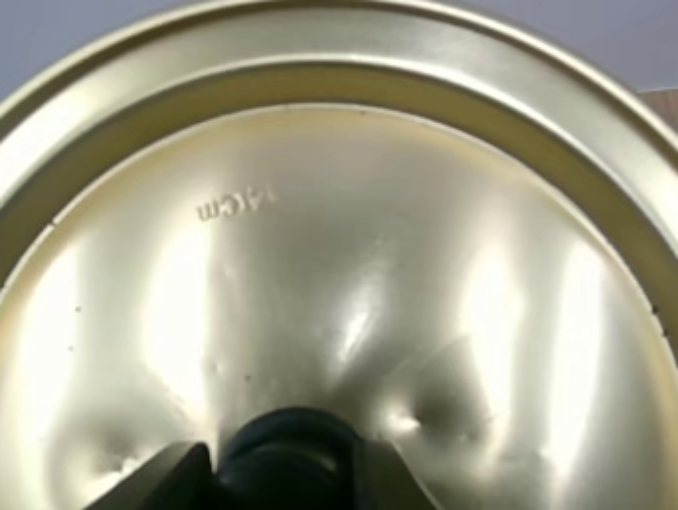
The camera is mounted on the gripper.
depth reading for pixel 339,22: 149 millimeters.
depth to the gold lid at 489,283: 146 millimeters.
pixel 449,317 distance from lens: 146 millimeters.
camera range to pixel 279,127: 156 millimeters.
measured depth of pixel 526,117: 143 millimeters.
